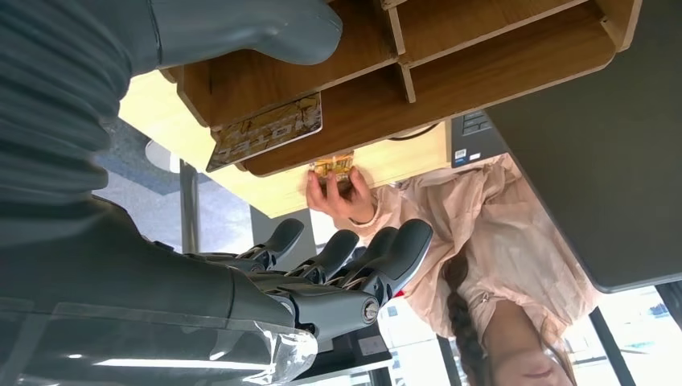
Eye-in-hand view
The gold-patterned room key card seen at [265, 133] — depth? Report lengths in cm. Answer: It's roughly 15.9 cm from the lens.
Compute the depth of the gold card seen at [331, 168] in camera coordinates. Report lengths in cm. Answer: That's 49.3 cm.
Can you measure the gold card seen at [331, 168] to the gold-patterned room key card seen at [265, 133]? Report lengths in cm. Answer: That's roughly 33.5 cm.
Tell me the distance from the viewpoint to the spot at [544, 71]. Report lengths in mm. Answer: About 167 mm.
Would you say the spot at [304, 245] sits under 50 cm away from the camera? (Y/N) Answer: N
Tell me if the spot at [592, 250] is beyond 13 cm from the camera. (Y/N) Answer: Y
